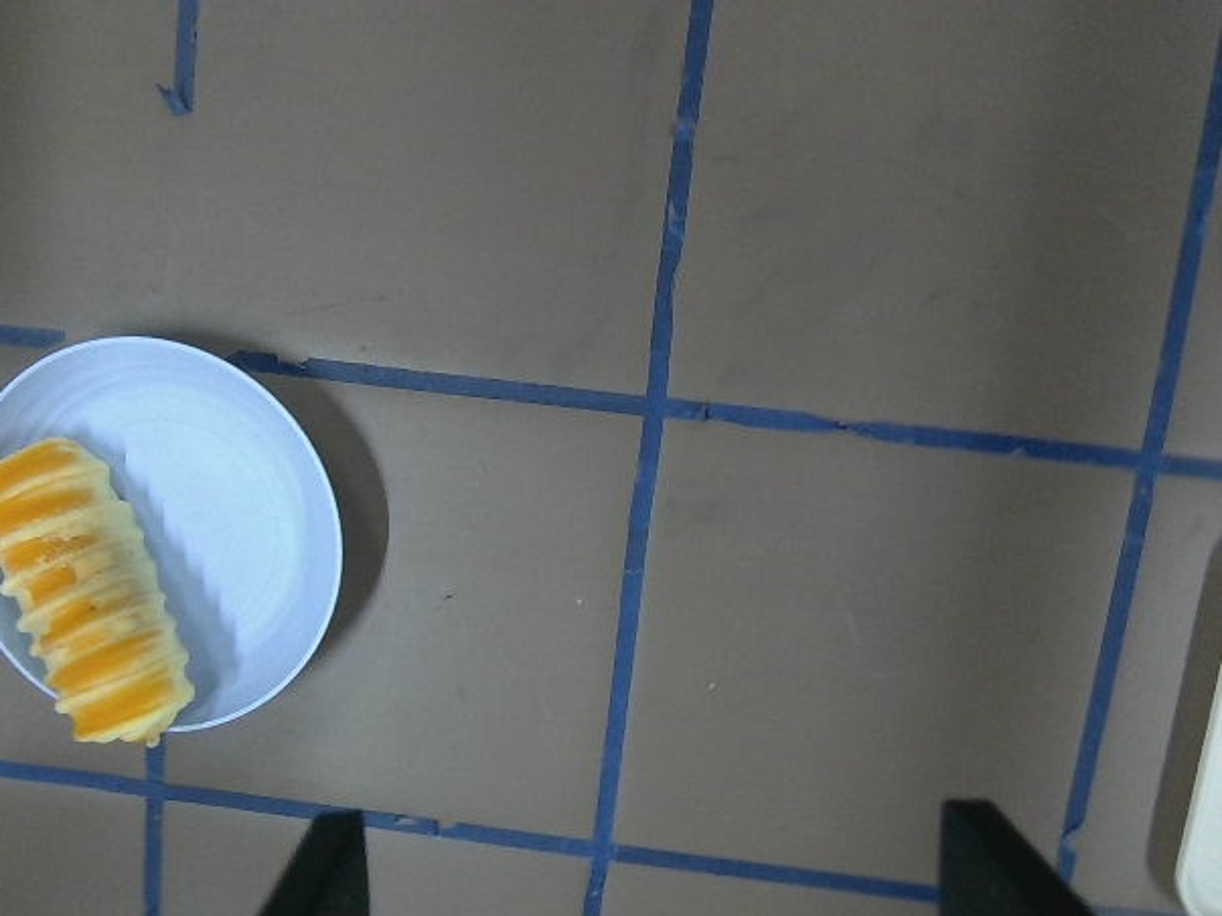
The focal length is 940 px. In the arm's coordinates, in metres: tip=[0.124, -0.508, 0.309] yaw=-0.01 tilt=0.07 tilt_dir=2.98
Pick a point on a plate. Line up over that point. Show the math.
Plate: pixel (219, 475)
Spot straight below the gripper: (649, 537)
Gap right in the picture: about -0.221 m
Gap up in the picture: about 0.035 m
Picture right, in the arm's axes = (cos(yaw), sin(yaw)) = (cos(-0.01), sin(-0.01)) = (1.000, -0.010)
Picture up, in the arm's axes = (-sin(yaw), cos(yaw)) = (0.010, 1.000)
Move = gap right * picture right + gap up * picture up = -0.221 * (1.000, -0.010) + 0.035 * (0.010, 1.000) = (-0.221, 0.037) m
Goal = tip + move = (0.124, -0.508) + (-0.221, 0.037) = (-0.097, -0.471) m
Length of the move = sqrt((-0.221)^2 + 0.037^2) = 0.224 m
Lined up before the move (within 0.02 m)? 0.224 >= 0.02, so no
